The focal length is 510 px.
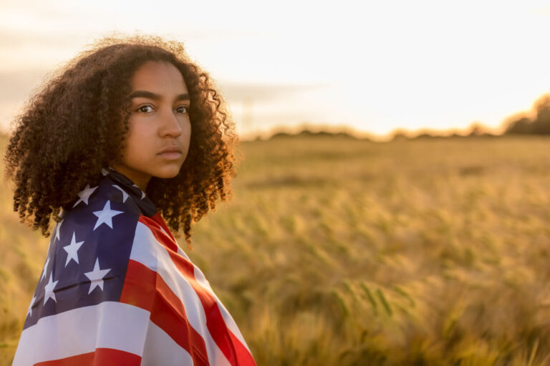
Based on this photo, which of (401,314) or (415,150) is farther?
(415,150)

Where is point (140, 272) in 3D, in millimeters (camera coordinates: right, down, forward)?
(-374, 250, 1431)

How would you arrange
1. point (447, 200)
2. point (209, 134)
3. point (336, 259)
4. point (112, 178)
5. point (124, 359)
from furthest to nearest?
point (447, 200), point (336, 259), point (209, 134), point (112, 178), point (124, 359)

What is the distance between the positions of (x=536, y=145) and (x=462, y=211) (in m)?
20.9

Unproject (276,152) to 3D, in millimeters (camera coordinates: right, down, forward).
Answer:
(56, -1575, 26609)

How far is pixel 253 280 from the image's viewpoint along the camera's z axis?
149 inches

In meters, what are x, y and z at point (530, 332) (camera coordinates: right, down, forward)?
(1.47, 0.86, 2.96)

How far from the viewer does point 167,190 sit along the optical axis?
2.21 metres

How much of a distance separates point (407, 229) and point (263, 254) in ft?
5.85

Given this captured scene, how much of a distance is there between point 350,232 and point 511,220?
1794 mm

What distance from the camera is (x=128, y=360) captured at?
1.37 meters

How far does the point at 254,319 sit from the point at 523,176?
10.5m

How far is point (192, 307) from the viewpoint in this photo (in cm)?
158

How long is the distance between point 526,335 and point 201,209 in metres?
2.01

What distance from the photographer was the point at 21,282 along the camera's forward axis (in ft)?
11.6

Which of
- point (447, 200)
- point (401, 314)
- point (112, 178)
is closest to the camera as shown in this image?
point (112, 178)

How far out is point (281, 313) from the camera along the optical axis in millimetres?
3246

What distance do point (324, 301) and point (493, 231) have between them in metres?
2.58

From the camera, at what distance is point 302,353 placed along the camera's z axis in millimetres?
2570

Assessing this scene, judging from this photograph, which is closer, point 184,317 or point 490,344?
point 184,317

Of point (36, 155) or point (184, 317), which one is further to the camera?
point (36, 155)

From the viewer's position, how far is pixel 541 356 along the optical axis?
273cm

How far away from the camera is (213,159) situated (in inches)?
88.5
